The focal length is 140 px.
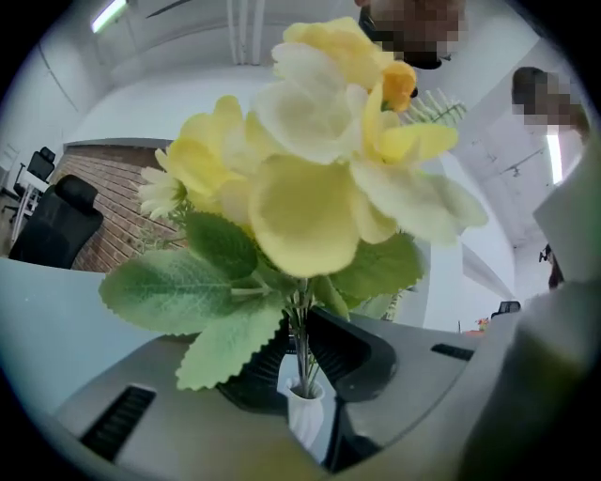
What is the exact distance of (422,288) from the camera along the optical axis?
1.815ft

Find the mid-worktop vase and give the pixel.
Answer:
(307, 418)

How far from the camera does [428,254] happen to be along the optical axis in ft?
1.891

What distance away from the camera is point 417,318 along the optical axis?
19.98 inches

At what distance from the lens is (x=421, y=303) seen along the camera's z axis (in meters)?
0.525
